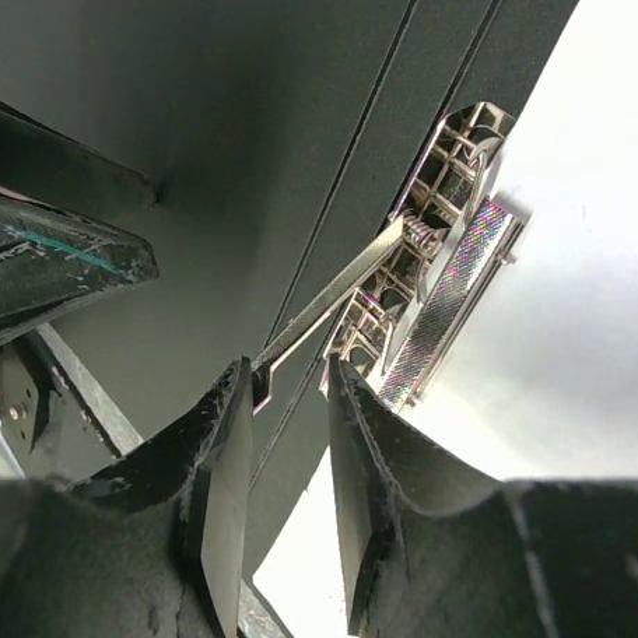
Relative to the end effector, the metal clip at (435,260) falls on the right.
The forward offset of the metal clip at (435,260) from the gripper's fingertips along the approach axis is 2.1 cm.
